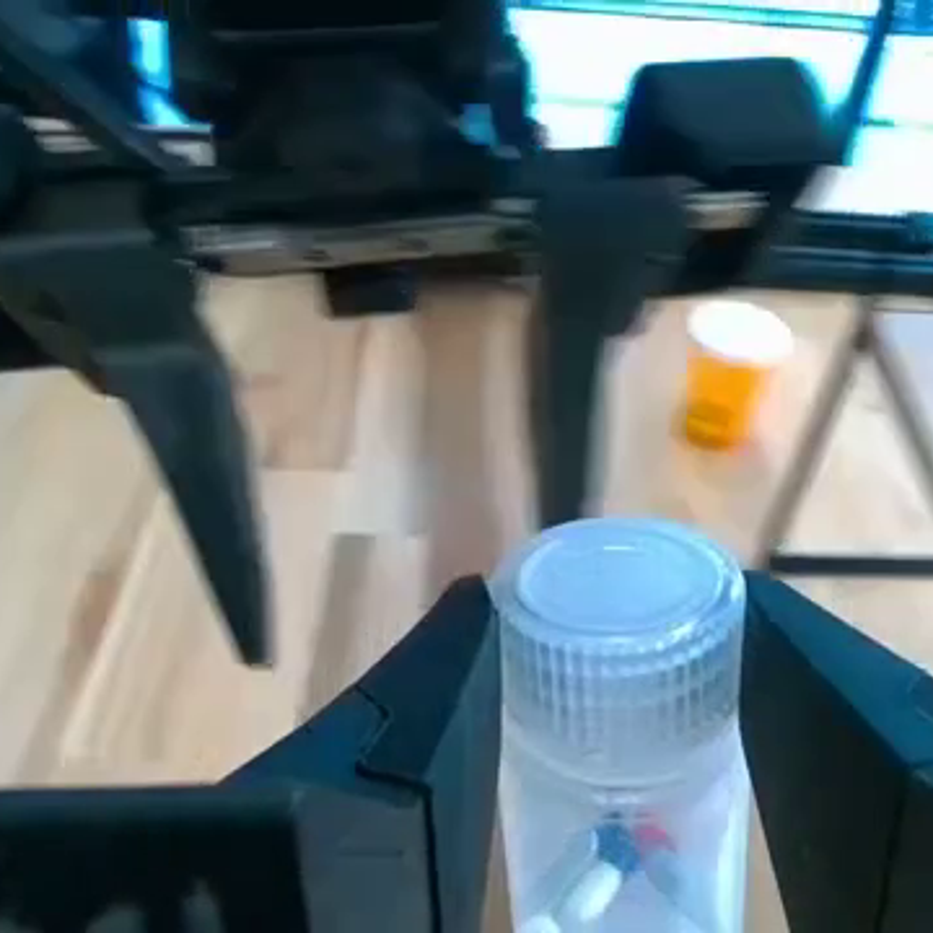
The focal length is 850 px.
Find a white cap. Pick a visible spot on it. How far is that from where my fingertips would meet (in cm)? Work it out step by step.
Where the fingertips would meet: pixel (621, 613), depth ≈ 10.9 cm
White cap: pixel (620, 592), depth ≈ 10.1 cm
Ahead = object depth − fingertip depth = 10.1 − 10.9 = -0.8 cm
Right of the fingertips ≈ -0.1 cm
Down from the fingertips ≈ -0.4 cm
Distance = √(ahead² + right² + down²) = √((-0.8)² + (-0.1)² + (-0.4)²) = 0.9 cm
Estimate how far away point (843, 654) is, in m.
0.082
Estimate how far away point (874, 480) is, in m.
0.448
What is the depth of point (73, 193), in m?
0.145
